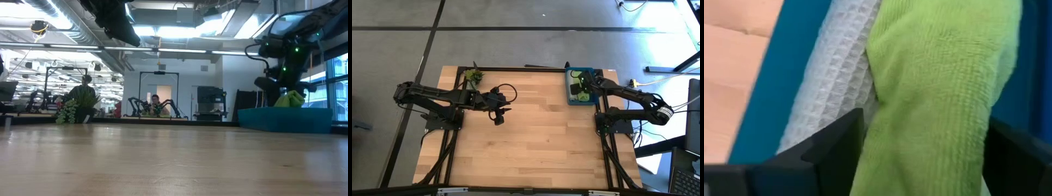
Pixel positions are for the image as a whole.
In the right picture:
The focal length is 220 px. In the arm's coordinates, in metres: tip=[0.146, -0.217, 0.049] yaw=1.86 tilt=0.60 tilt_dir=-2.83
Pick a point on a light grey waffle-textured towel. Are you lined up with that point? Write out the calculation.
Light grey waffle-textured towel: at (843, 76)
Where the gripper would land if lowered straight down: (920, 119)
Error right in the image ~ -0.038 m
Error up in the image ~ 0.022 m
Image right, in the arm's axes = (cos(yaw), sin(yaw)) = (cos(1.86), sin(1.86)) = (-0.285, 0.958)
Image up, in the arm's axes = (-sin(yaw), cos(yaw)) = (-0.958, -0.285)
Move = error right * image right + error up * image up = -0.038 * (-0.285, 0.958) + 0.022 * (-0.958, -0.285) = (-0.010, -0.043) m
Goal = tip + move = (0.146, -0.217) + (-0.010, -0.043) = (0.136, -0.260) m
Length of the move = sqrt((-0.010)**2 + (-0.043)**2) = 0.044 m
Lined up (within 0.02 m)? 0.044 >= 0.02, so no
